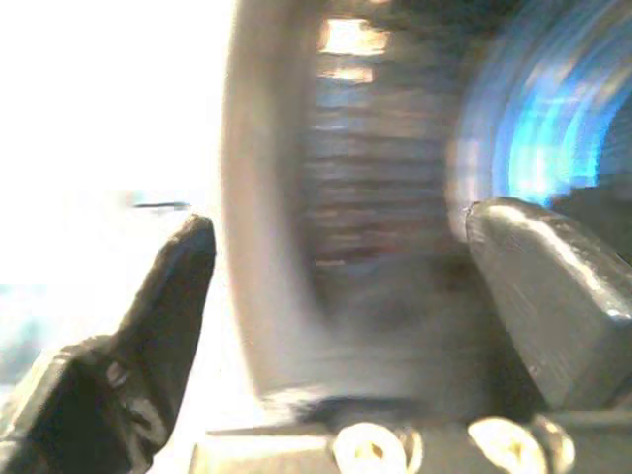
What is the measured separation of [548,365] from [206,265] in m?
0.072

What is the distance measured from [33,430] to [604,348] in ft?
0.266

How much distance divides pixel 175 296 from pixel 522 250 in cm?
6.8

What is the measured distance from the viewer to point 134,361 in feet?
0.202

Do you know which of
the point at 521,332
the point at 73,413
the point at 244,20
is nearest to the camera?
the point at 73,413

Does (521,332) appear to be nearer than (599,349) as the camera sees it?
No

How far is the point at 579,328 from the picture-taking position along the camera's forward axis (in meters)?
0.064

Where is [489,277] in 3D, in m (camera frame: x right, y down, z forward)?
(0.041, 0.011, 0.096)

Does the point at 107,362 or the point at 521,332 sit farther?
the point at 521,332

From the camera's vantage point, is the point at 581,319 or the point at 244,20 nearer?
the point at 581,319

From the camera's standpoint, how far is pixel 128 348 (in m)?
0.060

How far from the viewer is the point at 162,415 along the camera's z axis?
70mm

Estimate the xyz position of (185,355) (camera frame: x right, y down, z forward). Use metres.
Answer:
(-0.025, 0.024, 0.077)

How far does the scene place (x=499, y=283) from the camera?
0.091m

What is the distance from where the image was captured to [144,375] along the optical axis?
0.209 feet

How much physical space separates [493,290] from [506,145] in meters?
0.559

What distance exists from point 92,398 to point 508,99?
63.8 cm

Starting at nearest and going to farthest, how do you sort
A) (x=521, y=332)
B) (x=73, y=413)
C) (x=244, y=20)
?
1. (x=73, y=413)
2. (x=521, y=332)
3. (x=244, y=20)

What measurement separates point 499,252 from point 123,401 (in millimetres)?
79

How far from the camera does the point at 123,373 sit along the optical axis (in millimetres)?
60

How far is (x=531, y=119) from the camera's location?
57.7cm

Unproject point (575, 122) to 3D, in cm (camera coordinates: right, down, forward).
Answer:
(36.8, -15.5, 56.6)

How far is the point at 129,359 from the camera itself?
61 millimetres
